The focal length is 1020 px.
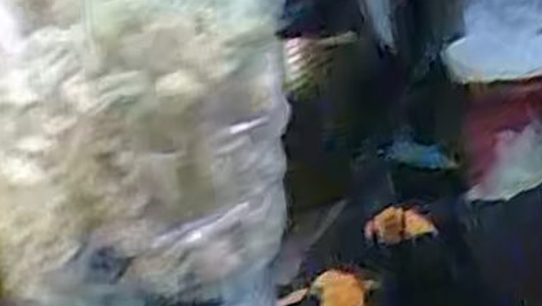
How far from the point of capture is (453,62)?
2.551 metres

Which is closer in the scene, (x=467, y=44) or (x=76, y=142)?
(x=76, y=142)

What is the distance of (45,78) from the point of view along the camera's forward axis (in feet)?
2.573

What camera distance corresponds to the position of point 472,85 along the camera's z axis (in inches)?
99.13

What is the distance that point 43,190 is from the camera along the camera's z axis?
2.670ft

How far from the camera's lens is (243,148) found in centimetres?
84.2

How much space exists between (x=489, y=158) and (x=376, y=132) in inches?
19.40

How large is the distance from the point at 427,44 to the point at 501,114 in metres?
0.272

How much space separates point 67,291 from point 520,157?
193.1cm

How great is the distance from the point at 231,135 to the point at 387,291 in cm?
51.9

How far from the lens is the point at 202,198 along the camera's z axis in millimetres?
841

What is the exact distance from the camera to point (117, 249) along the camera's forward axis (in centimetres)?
82.3

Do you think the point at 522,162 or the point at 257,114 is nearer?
the point at 257,114

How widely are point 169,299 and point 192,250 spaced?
0.048 metres

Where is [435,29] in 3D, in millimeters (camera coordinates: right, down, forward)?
(440, -330, 2690)

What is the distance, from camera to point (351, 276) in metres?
0.322

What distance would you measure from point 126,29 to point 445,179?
1.776 meters

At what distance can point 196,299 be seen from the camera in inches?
34.56

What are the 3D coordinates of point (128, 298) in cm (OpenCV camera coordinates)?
(-11.6, 11.8, 84.7)

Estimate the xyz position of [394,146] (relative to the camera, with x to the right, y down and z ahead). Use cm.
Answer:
(28.2, -1.5, 231.2)

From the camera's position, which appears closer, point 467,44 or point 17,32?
point 17,32
